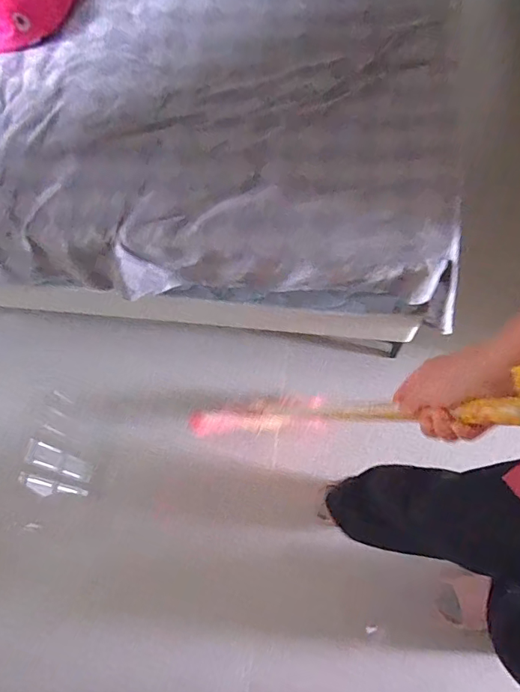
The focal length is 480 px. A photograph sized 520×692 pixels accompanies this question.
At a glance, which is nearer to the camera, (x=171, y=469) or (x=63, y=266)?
(x=63, y=266)

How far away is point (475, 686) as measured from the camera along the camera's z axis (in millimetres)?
942

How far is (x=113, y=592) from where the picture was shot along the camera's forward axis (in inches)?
42.40

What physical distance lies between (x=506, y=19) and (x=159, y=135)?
0.897 meters

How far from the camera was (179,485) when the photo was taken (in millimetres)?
1183

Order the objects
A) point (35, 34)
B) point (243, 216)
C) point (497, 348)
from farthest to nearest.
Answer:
point (35, 34) → point (243, 216) → point (497, 348)

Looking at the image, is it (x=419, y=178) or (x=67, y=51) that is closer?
(x=419, y=178)

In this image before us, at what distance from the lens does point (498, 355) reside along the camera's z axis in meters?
0.384

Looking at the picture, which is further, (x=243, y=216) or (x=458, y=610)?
(x=458, y=610)

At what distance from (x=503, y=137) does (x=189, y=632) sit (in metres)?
1.578

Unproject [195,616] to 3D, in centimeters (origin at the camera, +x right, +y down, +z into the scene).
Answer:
(-15.3, 64.7, 107.9)

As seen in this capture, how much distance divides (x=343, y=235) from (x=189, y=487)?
28.45 inches

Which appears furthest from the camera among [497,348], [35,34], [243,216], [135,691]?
[35,34]

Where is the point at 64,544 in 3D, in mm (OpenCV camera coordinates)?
(-473, 486, 1116)

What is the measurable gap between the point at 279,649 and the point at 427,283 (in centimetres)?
87.7

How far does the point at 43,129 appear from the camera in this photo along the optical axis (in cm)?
99.4

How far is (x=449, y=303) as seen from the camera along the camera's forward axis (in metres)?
0.951

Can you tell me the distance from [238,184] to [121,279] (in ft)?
0.955

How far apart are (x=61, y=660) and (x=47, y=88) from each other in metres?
1.221

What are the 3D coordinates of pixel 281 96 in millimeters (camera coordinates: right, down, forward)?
(44, -489, 986)

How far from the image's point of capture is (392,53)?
98.8 centimetres

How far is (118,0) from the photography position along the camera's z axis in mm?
1116

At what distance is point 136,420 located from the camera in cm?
121.4
